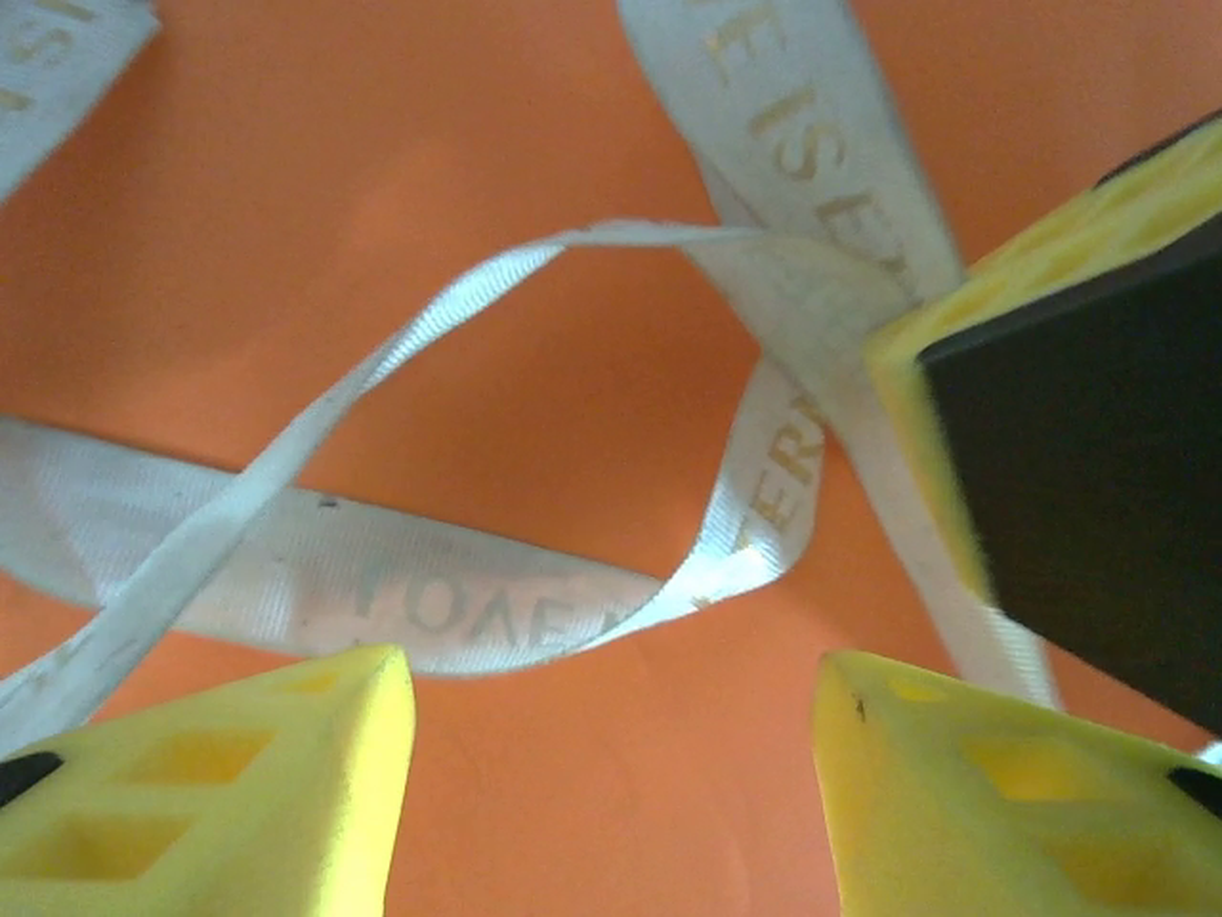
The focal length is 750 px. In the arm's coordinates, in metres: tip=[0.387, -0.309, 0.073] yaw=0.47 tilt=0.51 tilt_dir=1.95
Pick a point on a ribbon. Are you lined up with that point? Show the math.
Ribbon: at (480, 610)
Spot straight below the gripper: (609, 640)
Gap right in the image ≈ -0.020 m
Gap up in the image ≈ 0.005 m
Image right, in the arm's axes = (cos(yaw), sin(yaw)) = (cos(0.47), sin(0.47)) = (0.892, 0.453)
Image up, in the arm's axes = (-sin(yaw), cos(yaw)) = (-0.453, 0.892)
Move = gap right * image right + gap up * image up = -0.020 * (0.892, 0.453) + 0.005 * (-0.453, 0.892) = (-0.020, -0.005) m
Goal = tip + move = (0.387, -0.309) + (-0.020, -0.005) = (0.367, -0.314) m
Length of the move = sqrt((-0.020)^2 + (-0.005)^2) = 0.021 m
Lined up (within 0.02 m)? 0.021 >= 0.02, so no
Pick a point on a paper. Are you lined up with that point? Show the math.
Paper: at (480, 344)
Spot straight below the gripper: (609, 640)
Gap right in the image ≈ -0.020 m
Gap up in the image ≈ 0.046 m
Image right, in the arm's axes = (cos(yaw), sin(yaw)) = (cos(0.47), sin(0.47)) = (0.892, 0.453)
Image up, in the arm's axes = (-sin(yaw), cos(yaw)) = (-0.453, 0.892)
Move = gap right * image right + gap up * image up = -0.020 * (0.892, 0.453) + 0.046 * (-0.453, 0.892) = (-0.039, 0.032) m
Goal = tip + move = (0.387, -0.309) + (-0.039, 0.032) = (0.348, -0.277) m
Length of the move = sqrt((-0.039)^2 + 0.032^2) = 0.050 m
Lined up (within 0.02 m)? 0.050 >= 0.02, so no
